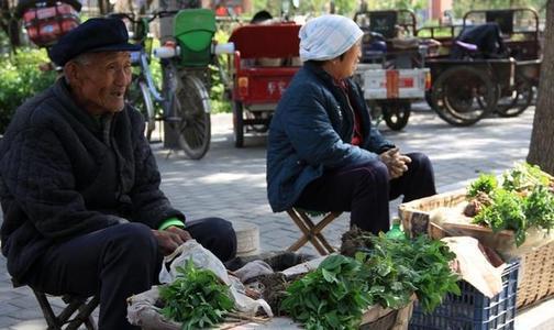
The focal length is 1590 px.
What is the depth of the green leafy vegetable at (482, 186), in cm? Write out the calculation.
Edges: (467, 187), (498, 182)
True size ~ 15.2 cm
Size in pixels = sqrt((498 - 467)**2 + (187 - 182)**2) = 31 px
Distance = focal length * true size / size in pixels = 1590 * 15.2 / 31 = 779.6 cm
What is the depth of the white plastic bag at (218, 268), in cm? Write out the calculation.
Edges: (159, 273), (273, 313)
True size ~ 38.1 cm
Size in pixels = sqrt((273 - 159)**2 + (313 - 273)**2) = 121 px
Distance = focal length * true size / size in pixels = 1590 * 38.1 / 121 = 500.7 cm
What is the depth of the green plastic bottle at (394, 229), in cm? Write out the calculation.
Edges: (395, 216), (395, 239)
True size ~ 9.2 cm
Size in pixels = 239 - 216 = 23 px
Distance = focal length * true size / size in pixels = 1590 * 9.2 / 23 = 636.0 cm
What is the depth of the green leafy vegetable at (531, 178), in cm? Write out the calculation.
Edges: (502, 181), (553, 176)
True size ~ 25.3 cm
Size in pixels = sqrt((553 - 502)**2 + (181 - 176)**2) = 51 px
Distance = focal length * true size / size in pixels = 1590 * 25.3 / 51 = 788.8 cm
